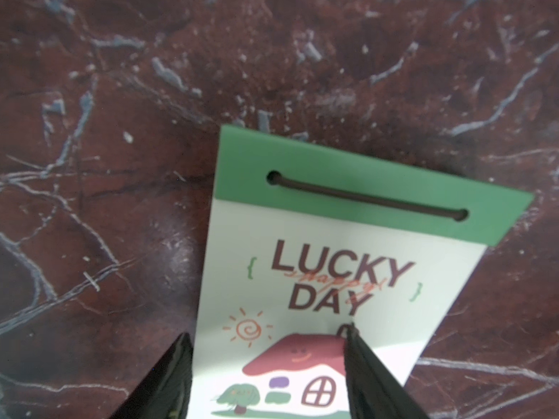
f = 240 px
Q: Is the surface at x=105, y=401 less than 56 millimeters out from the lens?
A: No.
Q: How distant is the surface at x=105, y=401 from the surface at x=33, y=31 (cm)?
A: They're about 15.0 centimeters apart.
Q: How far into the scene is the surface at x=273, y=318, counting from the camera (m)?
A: 0.088 meters or so.
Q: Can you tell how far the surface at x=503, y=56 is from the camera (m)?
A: The camera is 0.078 meters from the surface at x=503, y=56.
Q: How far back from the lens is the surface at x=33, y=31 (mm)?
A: I'd estimate 64 millimeters.
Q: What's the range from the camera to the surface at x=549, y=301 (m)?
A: The depth is 0.119 meters.
